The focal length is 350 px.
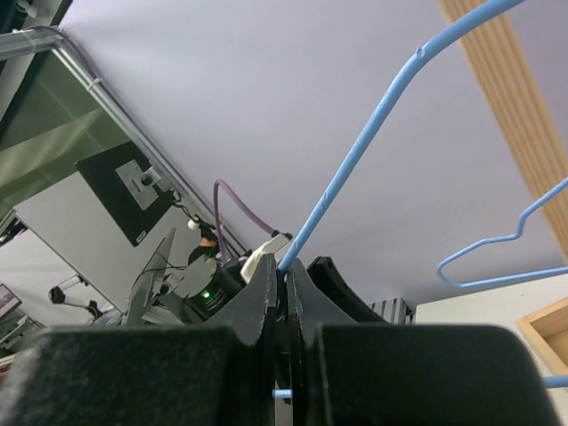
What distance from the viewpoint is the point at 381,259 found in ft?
2.559

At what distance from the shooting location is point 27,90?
8.998ft

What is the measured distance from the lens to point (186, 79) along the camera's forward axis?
2.260 feet

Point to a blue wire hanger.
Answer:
[349, 163]

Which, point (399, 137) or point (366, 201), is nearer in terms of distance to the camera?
point (399, 137)

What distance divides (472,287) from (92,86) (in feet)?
3.041

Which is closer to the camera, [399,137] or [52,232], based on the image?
[399,137]

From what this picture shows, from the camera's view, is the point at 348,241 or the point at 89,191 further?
the point at 89,191

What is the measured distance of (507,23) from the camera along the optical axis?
1.173 ft

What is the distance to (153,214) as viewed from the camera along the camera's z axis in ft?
2.764

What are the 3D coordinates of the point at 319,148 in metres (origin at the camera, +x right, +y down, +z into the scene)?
(0.061, -0.131, 0.671)

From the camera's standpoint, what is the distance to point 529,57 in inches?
18.76

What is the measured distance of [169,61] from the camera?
681 millimetres

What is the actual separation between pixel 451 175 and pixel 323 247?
12.77 inches

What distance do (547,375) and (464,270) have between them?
30.55 inches

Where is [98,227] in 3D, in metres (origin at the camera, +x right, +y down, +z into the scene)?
(-1.139, 0.066, 2.085)

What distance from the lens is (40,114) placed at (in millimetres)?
2849

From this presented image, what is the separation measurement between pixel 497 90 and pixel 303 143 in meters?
0.357
